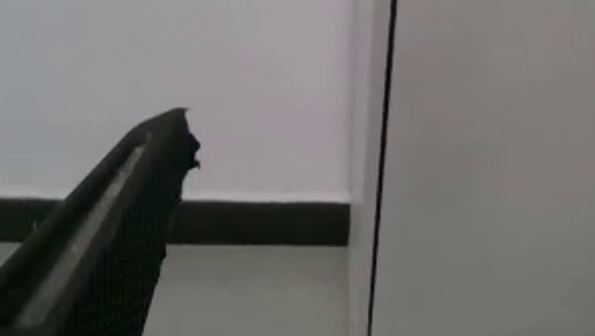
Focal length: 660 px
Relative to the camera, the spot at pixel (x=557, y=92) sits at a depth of 0.42 metres.
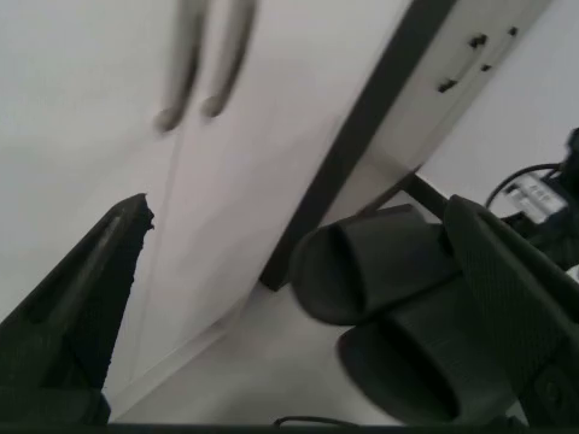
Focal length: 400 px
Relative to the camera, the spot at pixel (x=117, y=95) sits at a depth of 0.24 metres.
